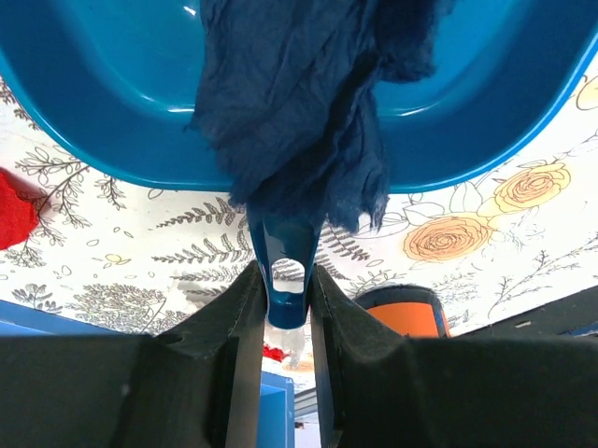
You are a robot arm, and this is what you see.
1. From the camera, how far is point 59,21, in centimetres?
Looks like 8.0 centimetres.
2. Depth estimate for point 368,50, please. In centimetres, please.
Point 368,50 sits about 8.1 centimetres away.
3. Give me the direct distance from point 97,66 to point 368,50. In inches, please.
Straight line: 2.6 inches.
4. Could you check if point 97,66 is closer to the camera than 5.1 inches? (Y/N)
Y.
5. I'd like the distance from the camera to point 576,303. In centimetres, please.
That's 23.5 centimetres.
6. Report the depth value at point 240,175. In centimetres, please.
Roughly 9.3 centimetres.
